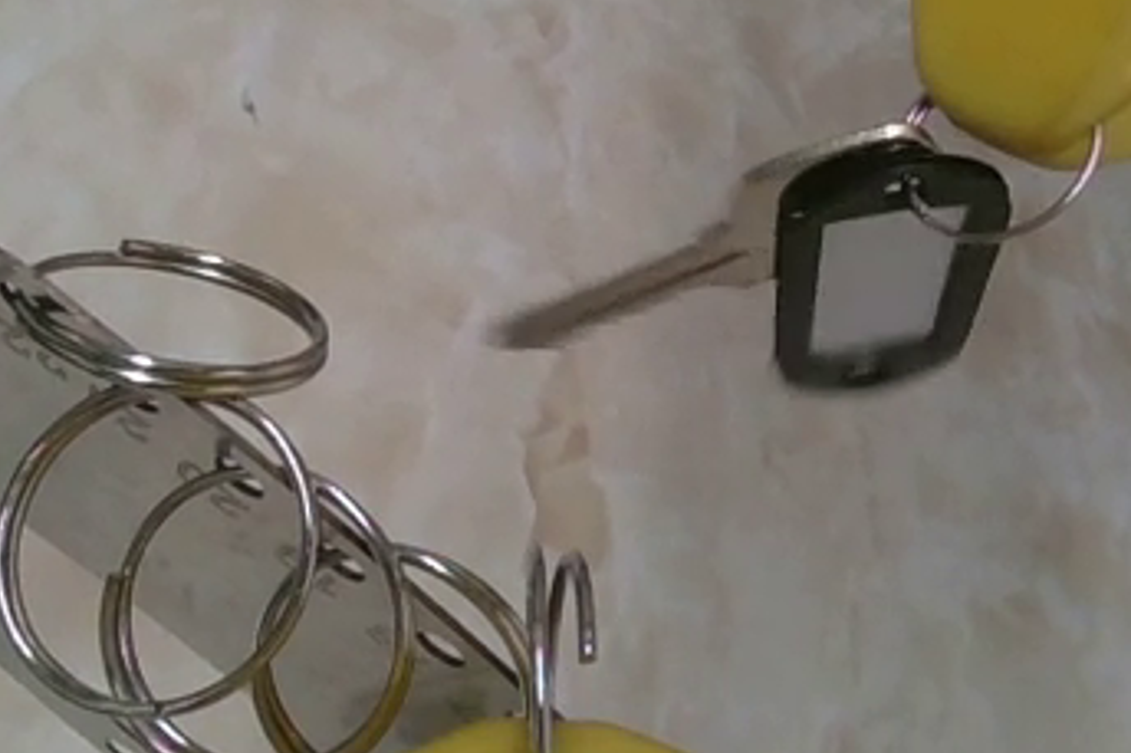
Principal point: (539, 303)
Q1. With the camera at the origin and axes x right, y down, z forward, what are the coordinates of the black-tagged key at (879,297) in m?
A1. (0.034, -0.001, 0.129)

